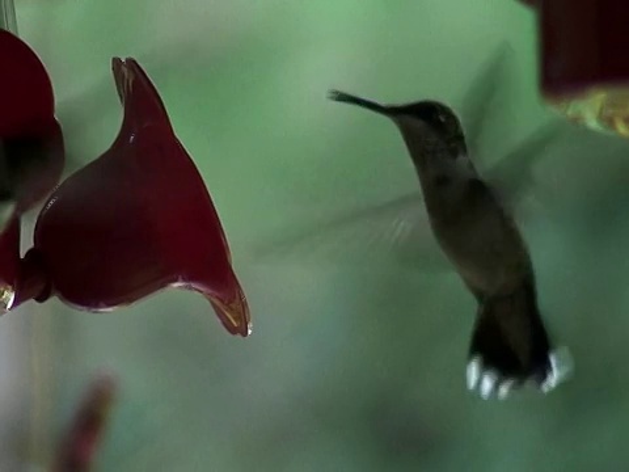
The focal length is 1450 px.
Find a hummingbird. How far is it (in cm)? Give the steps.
Pixel: (478, 251)
Endpoints: (413, 104), (541, 390)
Apparent span = √((541 - 413)² + (390 - 104)²) = 313 px
Physical span ≈ 7.2 cm
Distance from the camera = focal length × physical span / apparent span = 1450 × 7.2 / 313 = 33.4 cm
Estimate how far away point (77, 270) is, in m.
0.234
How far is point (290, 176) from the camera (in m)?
0.344
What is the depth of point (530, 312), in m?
0.341
